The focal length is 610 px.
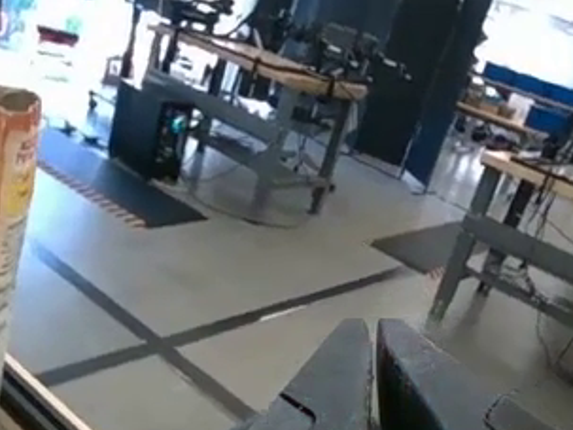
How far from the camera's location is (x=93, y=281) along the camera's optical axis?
2.50 meters

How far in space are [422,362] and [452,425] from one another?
18 mm

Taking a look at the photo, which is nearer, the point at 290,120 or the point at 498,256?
the point at 498,256

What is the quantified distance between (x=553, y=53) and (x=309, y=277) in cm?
291.2

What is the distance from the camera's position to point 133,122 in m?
3.79

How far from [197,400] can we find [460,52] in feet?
12.57

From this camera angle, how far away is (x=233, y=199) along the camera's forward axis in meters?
3.79

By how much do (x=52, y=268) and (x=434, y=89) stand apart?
3481mm

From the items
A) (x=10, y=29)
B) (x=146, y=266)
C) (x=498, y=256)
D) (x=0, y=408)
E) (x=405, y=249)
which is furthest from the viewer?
(x=10, y=29)

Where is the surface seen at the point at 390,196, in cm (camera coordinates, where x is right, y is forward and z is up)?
(82.7, 485.8, 14.7)

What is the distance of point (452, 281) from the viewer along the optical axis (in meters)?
2.90

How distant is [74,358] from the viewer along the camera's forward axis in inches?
78.13

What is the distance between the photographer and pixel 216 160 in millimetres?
4229

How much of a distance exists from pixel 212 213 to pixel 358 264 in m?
0.87

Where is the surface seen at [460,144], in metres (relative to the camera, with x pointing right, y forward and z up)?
(1.528, 5.360, 0.612)

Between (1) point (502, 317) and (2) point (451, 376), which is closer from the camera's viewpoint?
(2) point (451, 376)

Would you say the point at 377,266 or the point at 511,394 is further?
the point at 377,266

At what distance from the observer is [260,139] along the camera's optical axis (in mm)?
3622

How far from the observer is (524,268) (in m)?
3.11

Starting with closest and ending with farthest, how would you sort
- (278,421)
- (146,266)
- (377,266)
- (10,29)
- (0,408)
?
1. (278,421)
2. (0,408)
3. (146,266)
4. (377,266)
5. (10,29)

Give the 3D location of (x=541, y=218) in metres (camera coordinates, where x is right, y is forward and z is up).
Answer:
(1.241, 2.922, -0.017)

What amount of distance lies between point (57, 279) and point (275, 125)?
158.7 centimetres

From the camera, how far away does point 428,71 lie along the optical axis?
16.376ft
